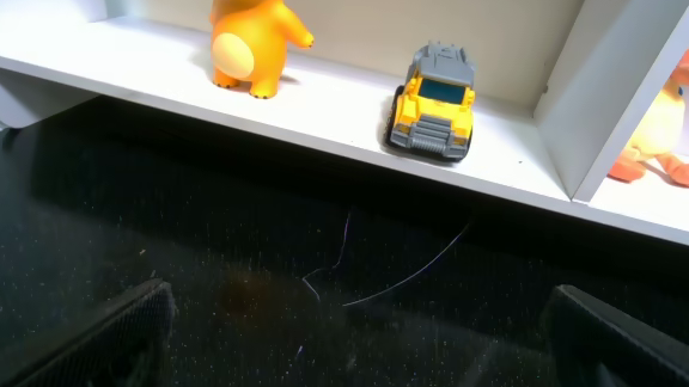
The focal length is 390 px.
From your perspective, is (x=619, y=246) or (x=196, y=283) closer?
(x=196, y=283)

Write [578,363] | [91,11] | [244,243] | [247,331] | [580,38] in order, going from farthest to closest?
[91,11], [580,38], [244,243], [247,331], [578,363]

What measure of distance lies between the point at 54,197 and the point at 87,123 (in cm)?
14.4

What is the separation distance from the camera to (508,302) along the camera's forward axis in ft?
1.041

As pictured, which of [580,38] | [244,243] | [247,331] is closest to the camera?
[247,331]

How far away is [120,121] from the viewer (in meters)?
0.453

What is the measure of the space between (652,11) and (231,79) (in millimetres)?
311

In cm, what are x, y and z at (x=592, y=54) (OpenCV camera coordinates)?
(20.3, -11.4, 31.8)

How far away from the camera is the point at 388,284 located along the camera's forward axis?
0.313 metres

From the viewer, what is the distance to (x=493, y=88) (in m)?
0.446

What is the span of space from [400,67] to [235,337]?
0.343m

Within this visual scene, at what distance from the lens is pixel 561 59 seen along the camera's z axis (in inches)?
15.33

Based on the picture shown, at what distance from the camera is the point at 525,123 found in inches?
15.89

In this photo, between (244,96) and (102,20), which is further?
(102,20)

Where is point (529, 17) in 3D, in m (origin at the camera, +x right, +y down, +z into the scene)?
(0.188, -0.179, 0.394)

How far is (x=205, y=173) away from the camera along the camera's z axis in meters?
0.397

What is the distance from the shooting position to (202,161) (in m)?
0.413

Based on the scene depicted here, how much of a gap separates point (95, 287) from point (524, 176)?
328 mm

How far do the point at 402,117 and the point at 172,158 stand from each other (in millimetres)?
262

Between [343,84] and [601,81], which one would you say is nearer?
[601,81]

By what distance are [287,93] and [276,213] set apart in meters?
0.113

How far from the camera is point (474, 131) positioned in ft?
1.197

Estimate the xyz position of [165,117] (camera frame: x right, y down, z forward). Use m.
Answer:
(-0.225, -0.095, 0.480)
